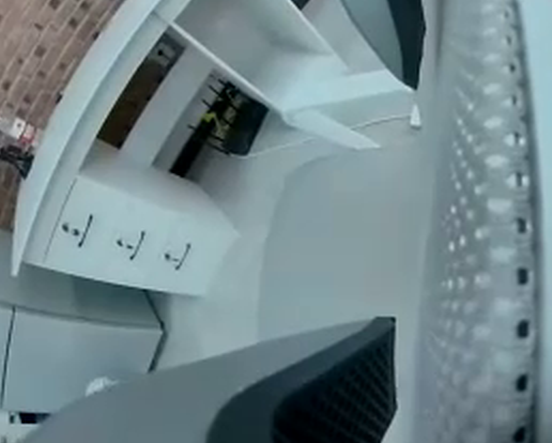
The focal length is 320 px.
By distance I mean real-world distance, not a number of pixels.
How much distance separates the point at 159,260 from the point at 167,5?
857 millimetres

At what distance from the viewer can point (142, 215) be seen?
3.947ft

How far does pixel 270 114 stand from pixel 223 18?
0.48 metres

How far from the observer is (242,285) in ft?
4.53

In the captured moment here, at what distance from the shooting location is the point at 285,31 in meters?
1.28

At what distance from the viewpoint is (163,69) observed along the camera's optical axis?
1592 mm

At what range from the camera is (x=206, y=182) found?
1.75 metres

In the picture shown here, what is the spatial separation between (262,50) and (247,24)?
0.482 ft

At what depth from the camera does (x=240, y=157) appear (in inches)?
63.28

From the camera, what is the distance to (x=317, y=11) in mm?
1591

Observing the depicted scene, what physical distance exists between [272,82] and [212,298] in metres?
0.96

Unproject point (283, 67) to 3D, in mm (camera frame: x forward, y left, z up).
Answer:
(1412, 5, 679)

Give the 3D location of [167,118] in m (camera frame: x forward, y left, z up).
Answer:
(1.492, 0.494, 0.427)

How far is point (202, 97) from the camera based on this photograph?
1.72 metres

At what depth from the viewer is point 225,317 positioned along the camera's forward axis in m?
1.41

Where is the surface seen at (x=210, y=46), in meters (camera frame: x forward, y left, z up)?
(1.402, 0.336, 0.742)
